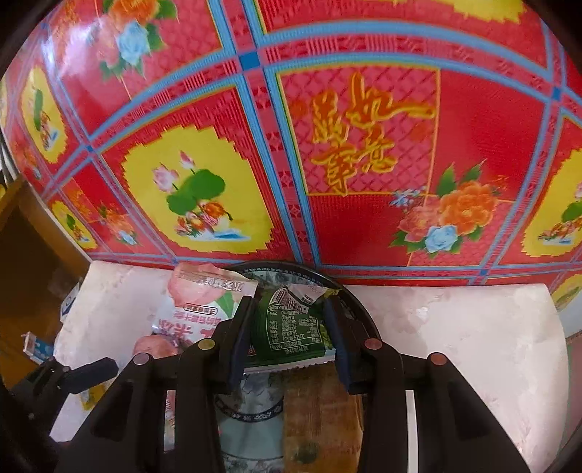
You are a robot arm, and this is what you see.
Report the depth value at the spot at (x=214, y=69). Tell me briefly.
It's about 0.070 meters away.
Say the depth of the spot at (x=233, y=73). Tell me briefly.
Depth: 0.071 meters.
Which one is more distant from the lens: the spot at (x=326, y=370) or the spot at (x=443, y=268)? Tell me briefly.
the spot at (x=443, y=268)
